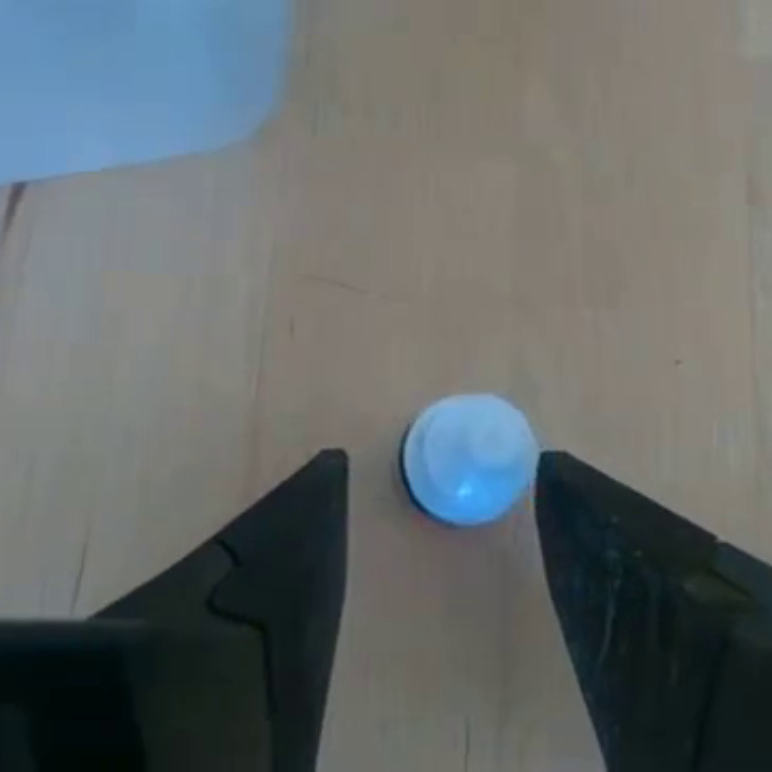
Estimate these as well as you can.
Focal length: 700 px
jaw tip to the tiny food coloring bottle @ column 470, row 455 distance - 1 cm
